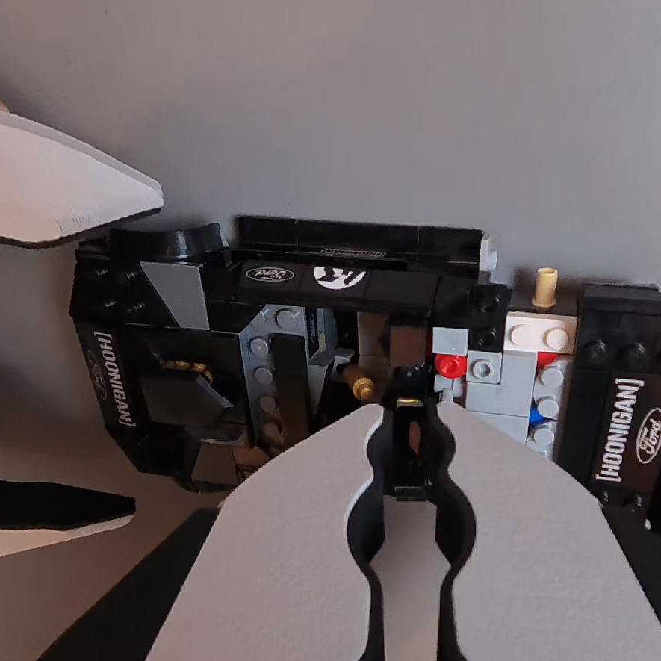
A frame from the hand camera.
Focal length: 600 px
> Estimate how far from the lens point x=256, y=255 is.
Approx. 163 millimetres
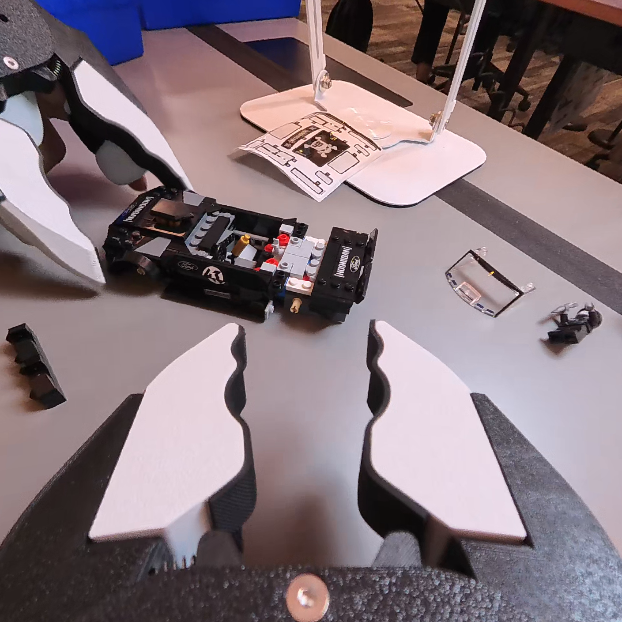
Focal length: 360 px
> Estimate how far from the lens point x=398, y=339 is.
Approx. 115 millimetres
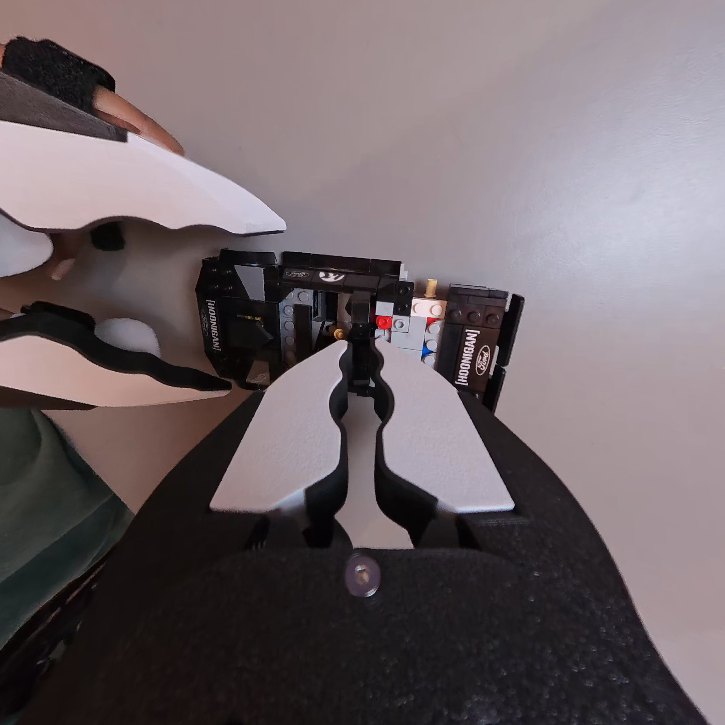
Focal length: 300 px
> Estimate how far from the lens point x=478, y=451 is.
Approx. 76 millimetres
